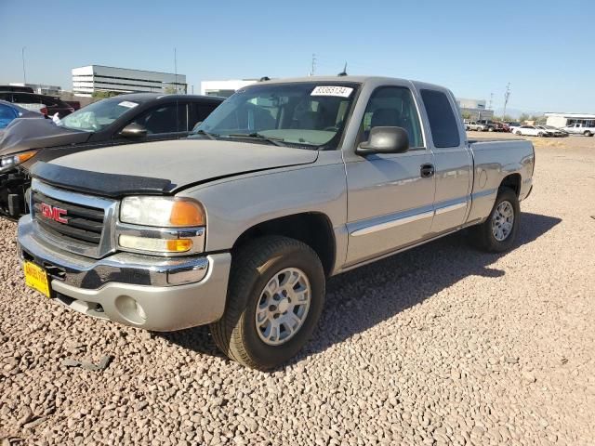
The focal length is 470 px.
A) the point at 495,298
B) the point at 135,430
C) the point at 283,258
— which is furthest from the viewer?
the point at 495,298

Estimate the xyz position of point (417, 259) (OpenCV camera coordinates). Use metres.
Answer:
(1.38, 0.42, 5.38)

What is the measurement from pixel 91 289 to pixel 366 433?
167 cm

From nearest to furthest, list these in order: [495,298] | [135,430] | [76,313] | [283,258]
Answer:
[135,430], [283,258], [76,313], [495,298]

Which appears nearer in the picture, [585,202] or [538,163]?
[585,202]

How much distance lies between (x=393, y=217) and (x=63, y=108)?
12.4m

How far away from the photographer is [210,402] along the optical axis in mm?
2670

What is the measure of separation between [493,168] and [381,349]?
9.30 ft

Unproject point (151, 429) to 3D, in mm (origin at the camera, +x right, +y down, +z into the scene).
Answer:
(-758, 1071, 2424)

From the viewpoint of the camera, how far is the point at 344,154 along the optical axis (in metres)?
3.33

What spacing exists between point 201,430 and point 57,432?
716 millimetres

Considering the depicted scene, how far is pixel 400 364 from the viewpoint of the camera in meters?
3.15

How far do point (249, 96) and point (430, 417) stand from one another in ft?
9.85

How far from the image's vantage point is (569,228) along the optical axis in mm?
7230

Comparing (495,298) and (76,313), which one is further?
(495,298)

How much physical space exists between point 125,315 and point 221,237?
2.23 ft

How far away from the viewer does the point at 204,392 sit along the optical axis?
9.05 feet

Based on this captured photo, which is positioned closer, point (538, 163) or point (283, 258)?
point (283, 258)

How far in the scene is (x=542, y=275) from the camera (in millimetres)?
5004

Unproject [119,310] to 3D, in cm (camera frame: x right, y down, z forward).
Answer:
(-97, 48, 256)

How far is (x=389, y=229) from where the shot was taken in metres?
3.74

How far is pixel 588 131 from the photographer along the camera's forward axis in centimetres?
6200

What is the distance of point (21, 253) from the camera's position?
309 centimetres
